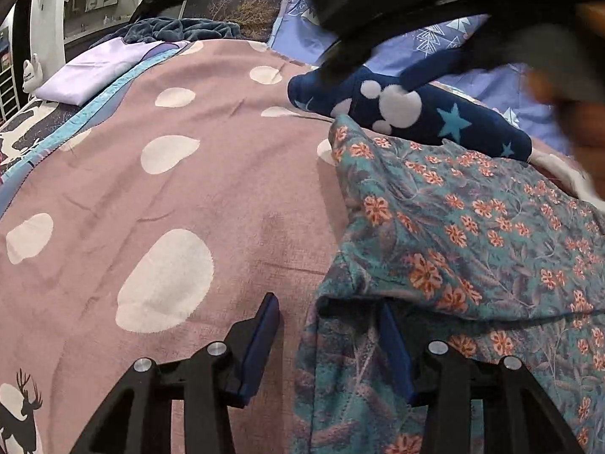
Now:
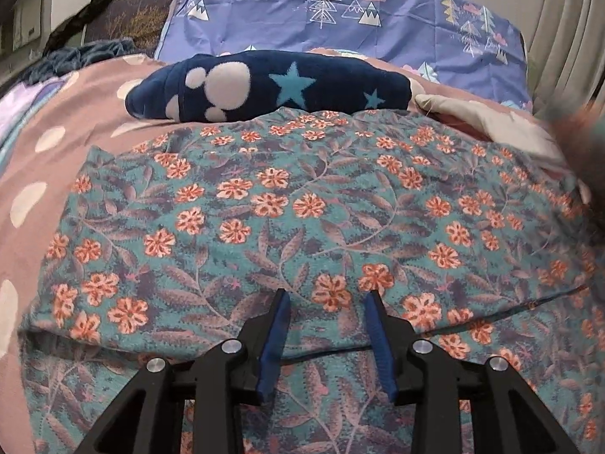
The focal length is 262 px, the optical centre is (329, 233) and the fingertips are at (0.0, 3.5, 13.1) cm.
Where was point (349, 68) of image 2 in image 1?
[495, 121]
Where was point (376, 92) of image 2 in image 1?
[510, 145]
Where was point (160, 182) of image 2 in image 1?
[424, 185]
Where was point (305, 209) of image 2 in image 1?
[521, 231]
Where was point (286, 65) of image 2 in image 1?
[450, 105]
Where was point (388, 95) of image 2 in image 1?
[517, 149]
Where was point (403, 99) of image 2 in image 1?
[526, 154]
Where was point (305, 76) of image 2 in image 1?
[464, 119]
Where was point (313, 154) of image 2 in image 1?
[512, 195]
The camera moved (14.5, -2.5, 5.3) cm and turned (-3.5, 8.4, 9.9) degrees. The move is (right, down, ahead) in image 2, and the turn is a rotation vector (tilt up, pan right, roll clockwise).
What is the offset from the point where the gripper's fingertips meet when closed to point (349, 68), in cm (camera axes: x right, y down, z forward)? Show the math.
Match in image 1: (495, 121)
Lens distortion: too large to triangulate
Estimated depth ~ 25.8 cm
Right of the camera ~ 2.3 cm
Down from the camera ~ -18.9 cm
From the fingertips = (right, down, depth) - fingertips = (2.3, -18.9, 25.8) - (0.0, 3.5, 13.1) = (2.3, -22.4, 12.7) cm
Would closing now pinch that exact spot? no
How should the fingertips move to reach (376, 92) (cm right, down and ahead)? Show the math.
Match in image 1: (510, 145)
Lens distortion: too large to triangulate
Estimated depth ~ 26.5 cm
Right of the camera ~ 5.3 cm
Down from the camera ~ -16.0 cm
From the fingertips = (right, down, depth) - fingertips = (5.3, -16.0, 26.5) - (0.0, 3.5, 13.1) = (5.3, -19.5, 13.4) cm
Would closing now pinch that exact spot? no
